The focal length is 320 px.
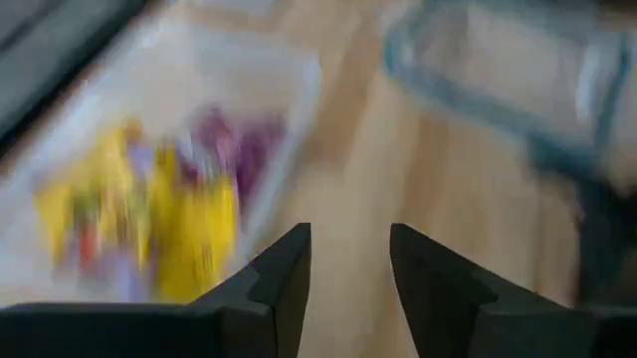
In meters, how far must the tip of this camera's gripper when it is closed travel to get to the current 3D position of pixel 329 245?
0.150

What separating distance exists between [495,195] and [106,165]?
0.998 feet

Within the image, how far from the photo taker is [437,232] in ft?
0.842

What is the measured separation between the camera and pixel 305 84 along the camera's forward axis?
33.1 centimetres

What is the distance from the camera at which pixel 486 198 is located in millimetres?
267

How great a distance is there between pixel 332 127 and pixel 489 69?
17.5 centimetres

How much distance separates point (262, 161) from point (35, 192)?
0.207 meters

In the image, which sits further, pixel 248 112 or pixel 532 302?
pixel 248 112

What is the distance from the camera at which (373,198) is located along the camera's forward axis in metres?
0.272

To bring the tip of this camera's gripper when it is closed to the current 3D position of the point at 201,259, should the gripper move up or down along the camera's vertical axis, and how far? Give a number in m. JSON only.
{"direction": "down", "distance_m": 0.032}

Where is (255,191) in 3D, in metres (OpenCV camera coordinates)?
(-0.057, 0.008, 0.280)

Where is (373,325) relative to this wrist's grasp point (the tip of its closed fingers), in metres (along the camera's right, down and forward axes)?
(0.027, 0.084, 0.119)

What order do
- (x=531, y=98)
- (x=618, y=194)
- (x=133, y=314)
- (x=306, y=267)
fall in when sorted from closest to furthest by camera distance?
(x=133, y=314), (x=306, y=267), (x=618, y=194), (x=531, y=98)

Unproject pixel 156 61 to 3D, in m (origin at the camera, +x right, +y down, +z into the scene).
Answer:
(-0.183, -0.135, 0.356)

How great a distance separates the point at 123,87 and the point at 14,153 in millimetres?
118

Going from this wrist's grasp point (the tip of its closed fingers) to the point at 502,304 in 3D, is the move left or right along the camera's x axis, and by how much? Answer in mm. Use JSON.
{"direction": "right", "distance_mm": 22}

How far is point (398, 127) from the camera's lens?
30.2 cm

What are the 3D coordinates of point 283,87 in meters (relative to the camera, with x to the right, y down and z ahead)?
(-0.039, -0.098, 0.331)

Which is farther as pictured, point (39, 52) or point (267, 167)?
point (39, 52)

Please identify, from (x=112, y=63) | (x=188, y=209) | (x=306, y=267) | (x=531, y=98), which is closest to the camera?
(x=306, y=267)

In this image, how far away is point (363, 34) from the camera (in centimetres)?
36.0

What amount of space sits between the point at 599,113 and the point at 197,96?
0.386 m

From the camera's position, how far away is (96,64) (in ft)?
1.177

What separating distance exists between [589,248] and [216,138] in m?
0.325

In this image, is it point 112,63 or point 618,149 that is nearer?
point 618,149

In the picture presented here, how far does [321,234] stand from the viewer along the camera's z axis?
0.854 feet

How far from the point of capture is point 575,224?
25.4cm
